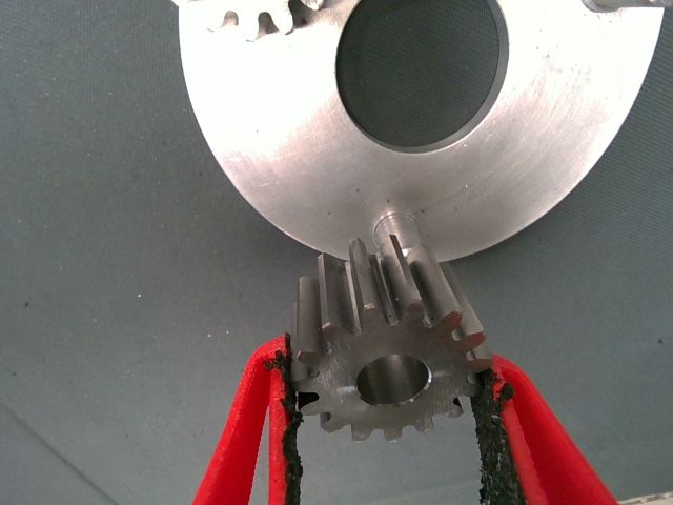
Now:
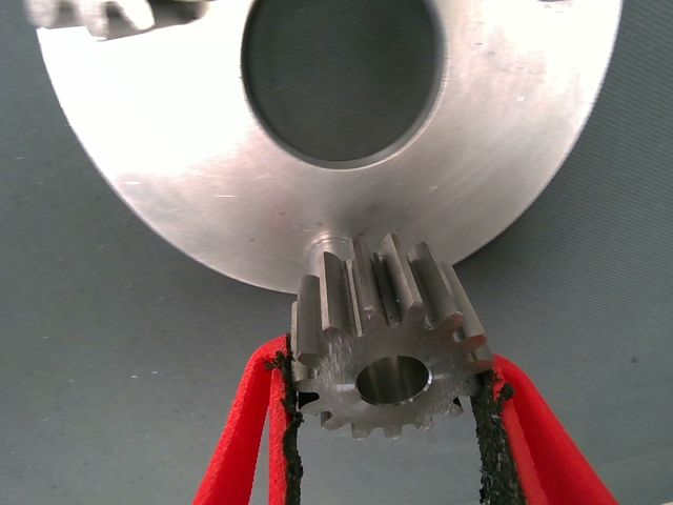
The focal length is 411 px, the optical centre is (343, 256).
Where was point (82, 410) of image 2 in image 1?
[160, 365]
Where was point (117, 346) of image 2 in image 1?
[198, 307]
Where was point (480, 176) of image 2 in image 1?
[530, 162]
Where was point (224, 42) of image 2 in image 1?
[325, 43]
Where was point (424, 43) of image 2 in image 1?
[488, 47]
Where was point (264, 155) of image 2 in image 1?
[347, 139]
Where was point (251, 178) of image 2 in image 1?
[335, 158]
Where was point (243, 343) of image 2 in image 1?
hidden
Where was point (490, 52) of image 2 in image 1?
[546, 55]
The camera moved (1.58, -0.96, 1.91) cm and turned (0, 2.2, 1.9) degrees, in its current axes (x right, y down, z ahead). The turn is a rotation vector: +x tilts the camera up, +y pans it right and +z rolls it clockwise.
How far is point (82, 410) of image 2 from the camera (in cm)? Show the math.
Same point in image 1: (160, 365)
Lens distortion: small
Corrected for the turn = (160, 365) rotated by (0, -2.2, -1.9) degrees = (145, 373)
Parallax in x = 145 - 82 = 63 px
Pixels from centre = 145 - 343 = -198 px
Depth = (focal length * move right - pixels from centre * move ahead) / parallax = (411 * 1.58 - (-198) * 1.91) / 63 = (649.38 - (-378.18)) / 63 = 1027.56 / 63 = 16.3 cm
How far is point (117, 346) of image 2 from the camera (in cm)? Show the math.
Same point in image 1: (198, 307)
Lens distortion: small
Corrected for the turn = (198, 307) rotated by (0, -2.2, -1.9) degrees = (182, 313)
Parallax in x = 182 - 117 = 65 px
Pixels from centre = 182 - 343 = -161 px
Depth = (focal length * move right - pixels from centre * move ahead) / parallax = (411 * 1.58 - (-161) * 1.91) / 65 = (649.38 - (-307.51)) / 65 = 956.89 / 65 = 14.7 cm
